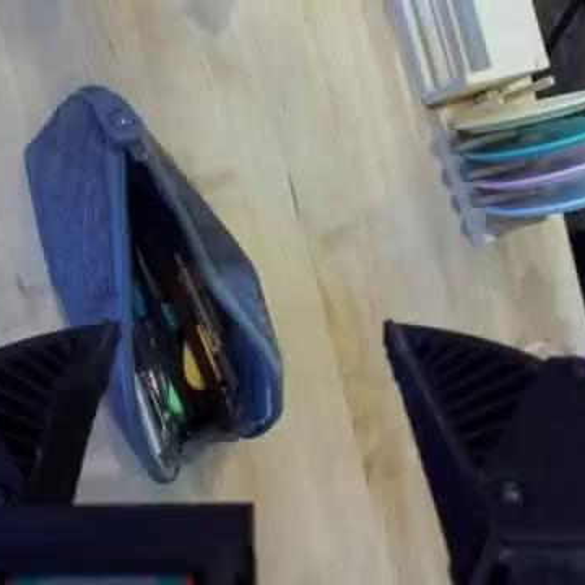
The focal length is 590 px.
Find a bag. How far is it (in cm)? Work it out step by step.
Pixel: (150, 267)
Opposite edges: (66, 100), (230, 439)
Size in the image = √((230 − 66)² + (439 − 100)²) = 377 px
Real size ≈ 22.7 cm
Depth = focal length × real size / size in the image = 590 × 22.7 / 377 = 35.5 cm
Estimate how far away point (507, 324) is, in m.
0.564
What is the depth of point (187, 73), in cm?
42.9
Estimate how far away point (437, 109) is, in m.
0.533
